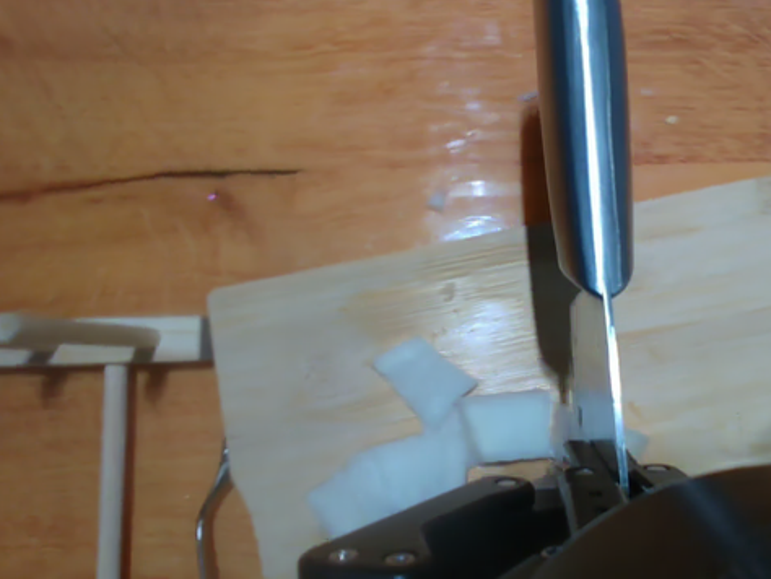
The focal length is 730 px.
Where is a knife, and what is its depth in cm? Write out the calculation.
Location: (583, 85)
Endpoints: (556, 243), (630, 239)
Span in pixels = √((630 - 556)² + (243 - 239)²) = 74 px
Physical span ≈ 1.8 cm
Depth = focal length × physical span / span in pixels = 730 × 1.8 / 74 = 17.8 cm
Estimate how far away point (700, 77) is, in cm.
33.2
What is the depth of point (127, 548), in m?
0.317
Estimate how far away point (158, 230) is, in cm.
33.5
